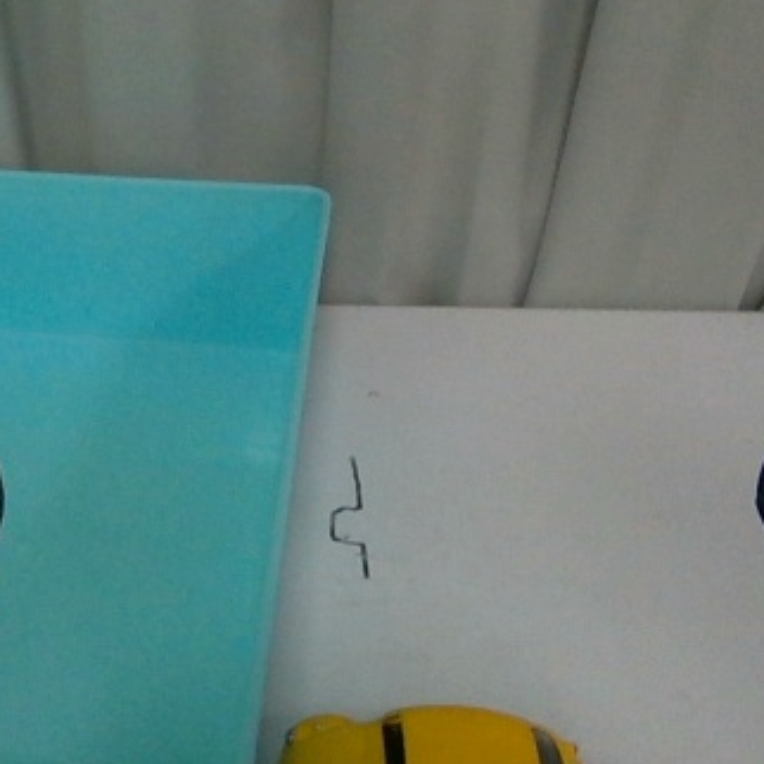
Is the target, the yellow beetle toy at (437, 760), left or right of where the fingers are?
right

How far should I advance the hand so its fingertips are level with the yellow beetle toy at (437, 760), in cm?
10.3 cm

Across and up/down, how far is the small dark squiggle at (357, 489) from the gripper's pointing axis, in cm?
2.8 cm to the right; 25.8 cm down

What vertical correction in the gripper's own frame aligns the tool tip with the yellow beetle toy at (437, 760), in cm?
22.5 cm down

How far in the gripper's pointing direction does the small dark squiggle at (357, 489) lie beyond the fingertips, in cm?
26.0 cm

